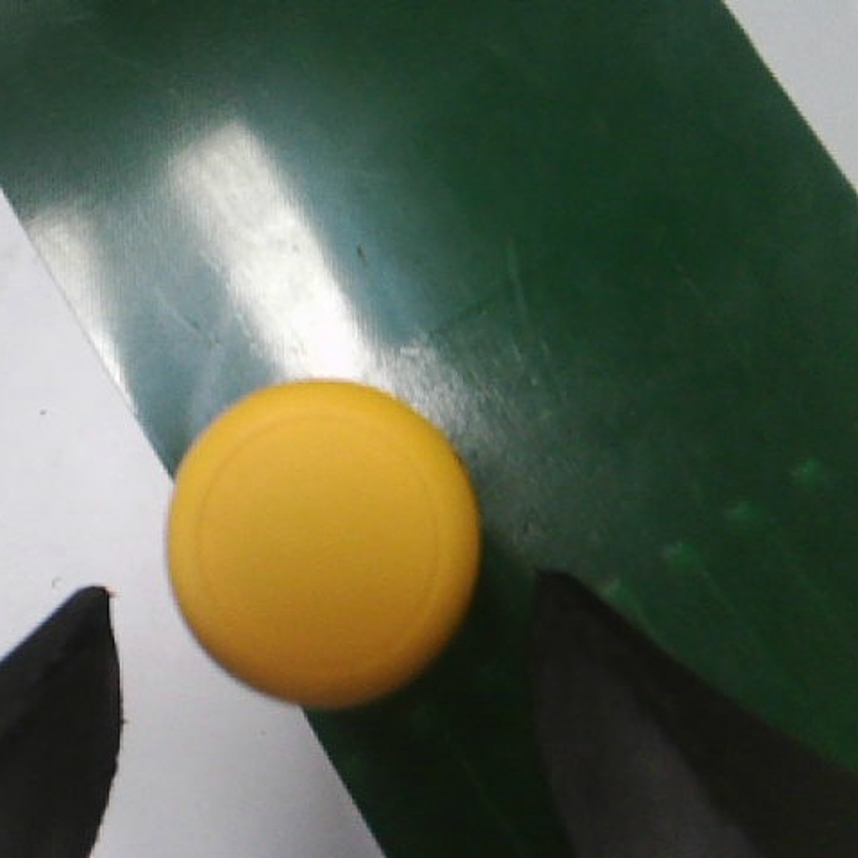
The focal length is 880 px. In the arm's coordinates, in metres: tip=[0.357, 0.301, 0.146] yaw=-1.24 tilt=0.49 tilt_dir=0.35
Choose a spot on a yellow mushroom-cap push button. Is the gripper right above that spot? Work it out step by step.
Yellow mushroom-cap push button: at (324, 538)
Where the gripper would land: (340, 649)
Offset right in the picture ~ -0.001 m
Offset up in the picture ~ 0.015 m
Picture right, in the arm's axes = (cos(yaw), sin(yaw)) = (cos(-1.24), sin(-1.24)) = (0.325, -0.946)
Picture up, in the arm's axes = (-sin(yaw), cos(yaw)) = (0.946, 0.325)
Move = offset right * picture right + offset up * picture up = -0.001 * (0.325, -0.946) + 0.015 * (0.946, 0.325) = (0.014, 0.006) m
Target = tip + move = (0.357, 0.301) + (0.014, 0.006) = (0.371, 0.307) m
Length of the move = sqrt(0.014**2 + 0.006**2) = 0.015 m
Lined up (within 0.02 m)? 0.015 < 0.02, so yes
